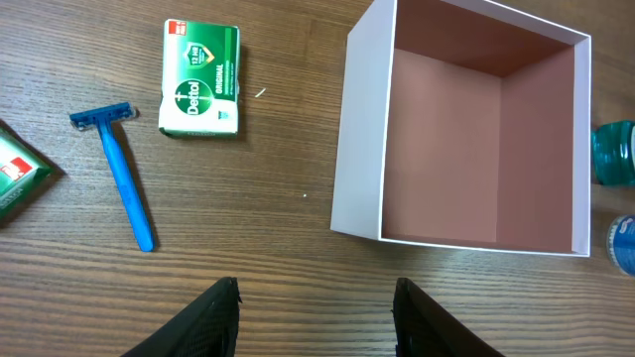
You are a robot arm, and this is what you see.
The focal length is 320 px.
What's the sideways correction so the jaws line up with the blue razor (cm)? Answer in JSON. Positive means right.
Answer: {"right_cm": -16.0}
Forward distance along the gripper's axis, fingertips to the blue razor (cm)? Answer in JSON.
Answer: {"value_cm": 16.0}
What's the tool-frame vertical offset between the gripper's line and the blue razor (cm)? Answer in JSON. Positive means down.
Answer: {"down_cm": -1.0}
